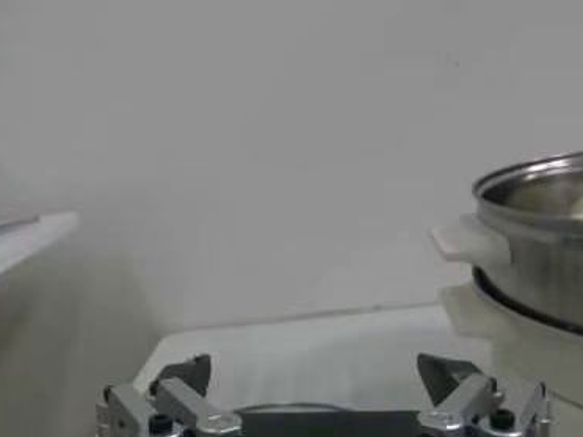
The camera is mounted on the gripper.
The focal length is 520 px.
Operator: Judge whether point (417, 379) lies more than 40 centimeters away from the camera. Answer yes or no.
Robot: Yes
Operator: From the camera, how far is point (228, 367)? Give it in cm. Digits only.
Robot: 64.5
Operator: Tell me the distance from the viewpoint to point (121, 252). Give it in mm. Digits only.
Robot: 757
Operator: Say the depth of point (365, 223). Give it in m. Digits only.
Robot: 0.728
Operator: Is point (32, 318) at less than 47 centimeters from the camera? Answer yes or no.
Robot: No
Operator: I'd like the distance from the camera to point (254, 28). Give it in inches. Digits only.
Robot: 26.5
